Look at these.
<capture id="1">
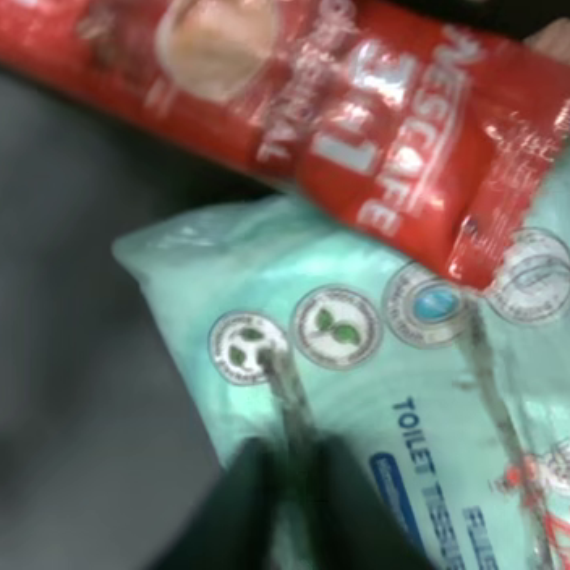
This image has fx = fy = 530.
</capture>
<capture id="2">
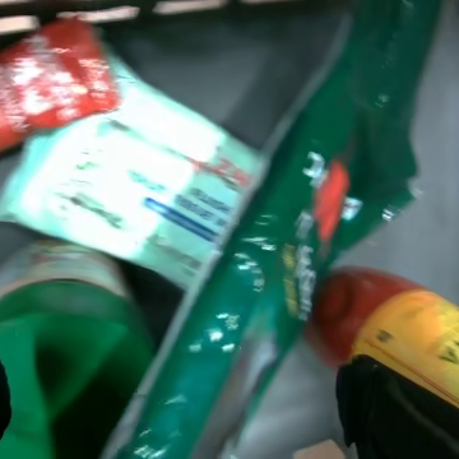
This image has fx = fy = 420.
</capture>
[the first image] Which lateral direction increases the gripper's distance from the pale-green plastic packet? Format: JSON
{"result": "left"}
